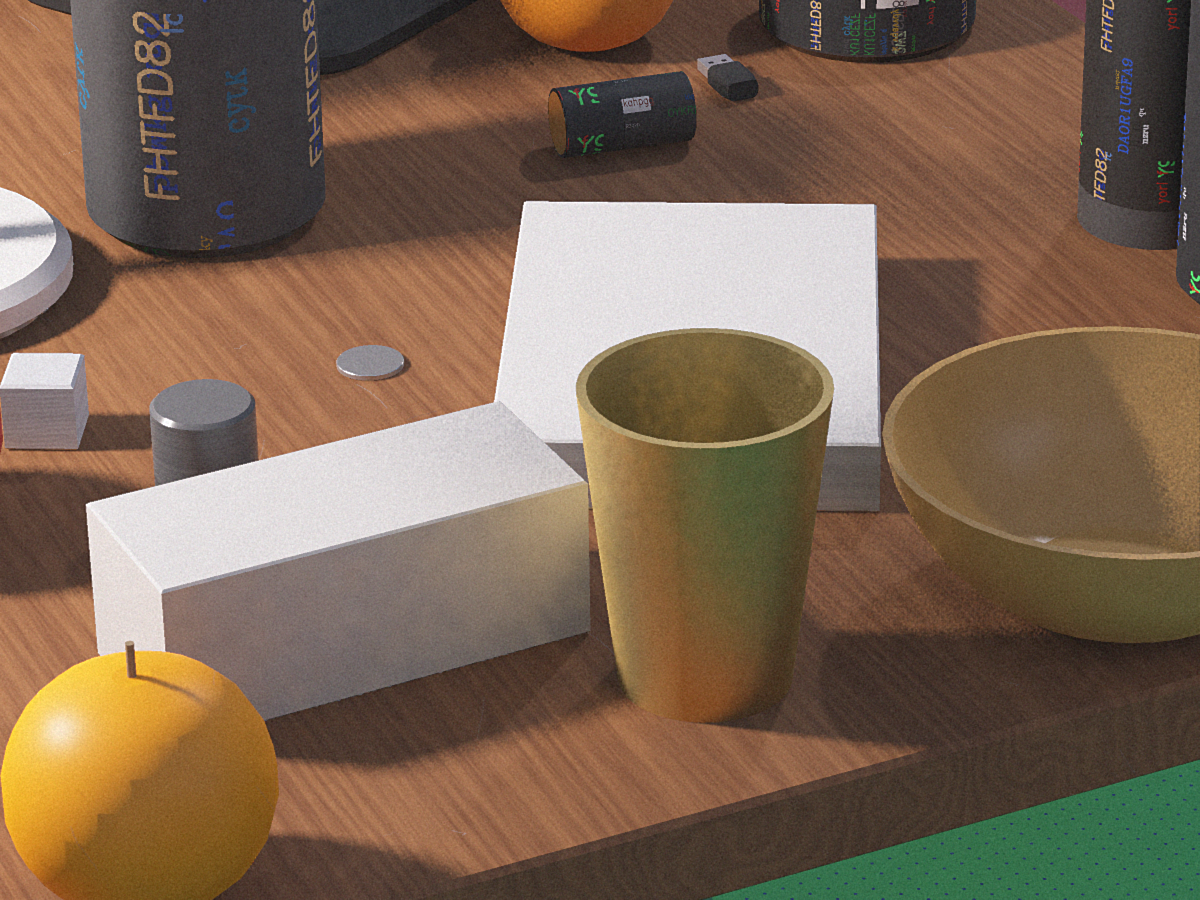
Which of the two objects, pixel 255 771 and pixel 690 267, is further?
pixel 690 267

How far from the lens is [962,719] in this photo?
124.6cm

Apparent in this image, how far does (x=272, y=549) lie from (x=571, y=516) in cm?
9.3

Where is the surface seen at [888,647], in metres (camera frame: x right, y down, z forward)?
(0.086, 0.059, 1.281)

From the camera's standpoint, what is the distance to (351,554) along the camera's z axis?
1238mm

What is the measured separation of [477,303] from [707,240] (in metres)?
0.08

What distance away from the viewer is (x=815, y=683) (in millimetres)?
1264

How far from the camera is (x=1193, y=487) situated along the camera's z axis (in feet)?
4.39

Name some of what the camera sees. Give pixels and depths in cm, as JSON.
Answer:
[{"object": "cup", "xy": [705, 512], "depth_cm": 120.3}, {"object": "coin", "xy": [370, 362], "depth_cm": 144.3}]

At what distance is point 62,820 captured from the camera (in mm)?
1126

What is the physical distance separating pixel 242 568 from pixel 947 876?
163.8cm

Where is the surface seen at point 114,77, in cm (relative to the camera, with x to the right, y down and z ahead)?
(-16.8, -12.9, 149.0)

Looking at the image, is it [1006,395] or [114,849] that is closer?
[114,849]

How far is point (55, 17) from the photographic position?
67.48 inches

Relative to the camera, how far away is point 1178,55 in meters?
1.48

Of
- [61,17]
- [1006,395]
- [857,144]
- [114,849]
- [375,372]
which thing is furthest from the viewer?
[61,17]

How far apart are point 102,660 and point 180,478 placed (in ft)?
0.62

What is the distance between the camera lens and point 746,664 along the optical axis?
1237 millimetres
